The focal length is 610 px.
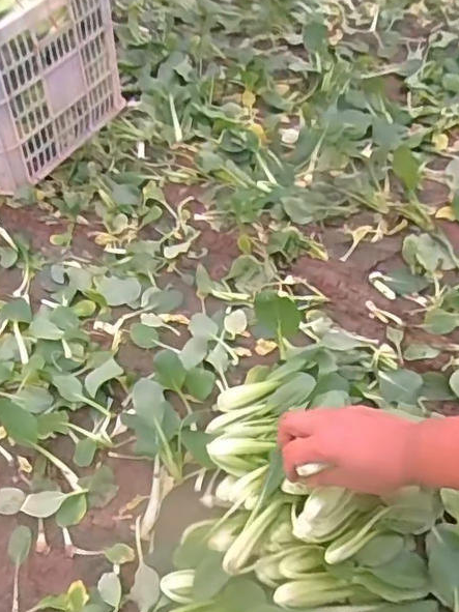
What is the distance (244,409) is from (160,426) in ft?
0.412

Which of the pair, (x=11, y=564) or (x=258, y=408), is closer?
(x=11, y=564)

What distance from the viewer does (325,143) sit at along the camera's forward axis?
1223 millimetres

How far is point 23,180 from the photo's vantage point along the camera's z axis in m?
1.145

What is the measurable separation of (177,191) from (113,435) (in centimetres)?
52.9

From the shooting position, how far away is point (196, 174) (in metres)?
1.178

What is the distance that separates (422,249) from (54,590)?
2.526 ft

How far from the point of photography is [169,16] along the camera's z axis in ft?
5.430

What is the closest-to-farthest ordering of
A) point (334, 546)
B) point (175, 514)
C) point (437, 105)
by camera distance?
1. point (334, 546)
2. point (175, 514)
3. point (437, 105)

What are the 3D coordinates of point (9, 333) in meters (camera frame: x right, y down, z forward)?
(-0.353, 0.045, 0.943)

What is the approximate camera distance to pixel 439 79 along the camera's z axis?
1365 millimetres

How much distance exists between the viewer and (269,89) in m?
1.361

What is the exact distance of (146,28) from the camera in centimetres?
160.4

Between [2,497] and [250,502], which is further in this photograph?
[2,497]

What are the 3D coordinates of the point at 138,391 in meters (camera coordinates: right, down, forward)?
(-0.122, 0.115, 0.792)

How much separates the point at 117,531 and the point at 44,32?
84.9 centimetres

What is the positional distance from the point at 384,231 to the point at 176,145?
0.457 meters

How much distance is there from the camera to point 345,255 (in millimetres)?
1044

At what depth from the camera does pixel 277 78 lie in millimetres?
1396

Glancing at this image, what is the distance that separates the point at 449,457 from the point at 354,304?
505mm

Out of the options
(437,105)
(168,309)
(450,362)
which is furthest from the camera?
(437,105)

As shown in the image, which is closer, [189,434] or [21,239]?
[189,434]

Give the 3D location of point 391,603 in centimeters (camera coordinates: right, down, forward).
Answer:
(17.4, 32.4, 66.0)
